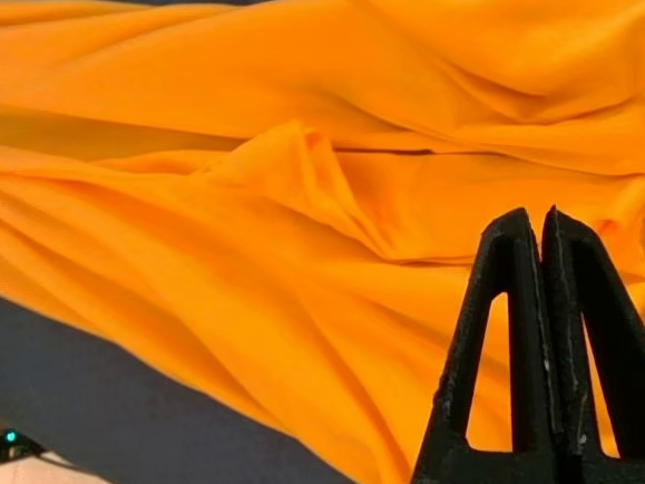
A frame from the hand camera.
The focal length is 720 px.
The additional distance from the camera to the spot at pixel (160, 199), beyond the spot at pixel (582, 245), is 20.1 cm.
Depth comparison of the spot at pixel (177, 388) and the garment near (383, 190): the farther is the spot at pixel (177, 388).
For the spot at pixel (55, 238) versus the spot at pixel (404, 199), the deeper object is the spot at pixel (55, 238).
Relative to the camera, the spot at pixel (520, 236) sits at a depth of 10.7 cm.
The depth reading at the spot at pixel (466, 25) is 22.6 cm.
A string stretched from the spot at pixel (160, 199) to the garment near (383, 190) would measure 9.4 cm.
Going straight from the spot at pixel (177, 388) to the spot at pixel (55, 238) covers 8.5 cm.
